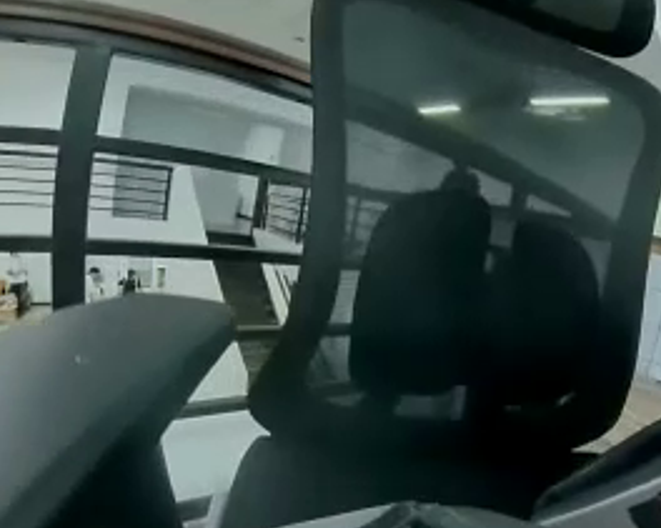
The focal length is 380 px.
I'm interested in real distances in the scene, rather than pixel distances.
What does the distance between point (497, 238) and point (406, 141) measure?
146 mm

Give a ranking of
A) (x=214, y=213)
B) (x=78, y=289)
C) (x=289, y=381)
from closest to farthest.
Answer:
(x=289, y=381)
(x=78, y=289)
(x=214, y=213)

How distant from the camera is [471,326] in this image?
392 millimetres

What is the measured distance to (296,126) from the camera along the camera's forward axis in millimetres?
6767

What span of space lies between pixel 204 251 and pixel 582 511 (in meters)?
0.76

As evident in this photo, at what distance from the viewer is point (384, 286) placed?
1.249 ft

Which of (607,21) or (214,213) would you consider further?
(214,213)

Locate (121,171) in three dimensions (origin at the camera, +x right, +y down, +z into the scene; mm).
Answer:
(-3148, -1427, 5600)

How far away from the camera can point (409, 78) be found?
410 millimetres

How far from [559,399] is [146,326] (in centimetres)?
45.9

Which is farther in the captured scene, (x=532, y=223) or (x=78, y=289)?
(x=78, y=289)

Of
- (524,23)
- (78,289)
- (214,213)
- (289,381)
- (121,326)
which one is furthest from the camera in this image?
(214,213)

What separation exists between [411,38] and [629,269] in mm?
402

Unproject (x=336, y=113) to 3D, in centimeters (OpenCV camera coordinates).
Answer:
(0.3, -15.8, 39.7)

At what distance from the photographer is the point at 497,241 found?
0.40 metres

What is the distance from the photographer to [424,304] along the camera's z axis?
386 mm

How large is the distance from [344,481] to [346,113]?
0.38 metres

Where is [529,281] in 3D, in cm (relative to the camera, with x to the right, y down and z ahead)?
(22.7, 1.6, 39.7)

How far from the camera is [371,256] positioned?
381 mm

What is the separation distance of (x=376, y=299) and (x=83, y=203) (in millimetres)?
563

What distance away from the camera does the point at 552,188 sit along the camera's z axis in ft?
1.34

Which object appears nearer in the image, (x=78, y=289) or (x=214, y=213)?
(x=78, y=289)

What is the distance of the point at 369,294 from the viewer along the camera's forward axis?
14.89 inches
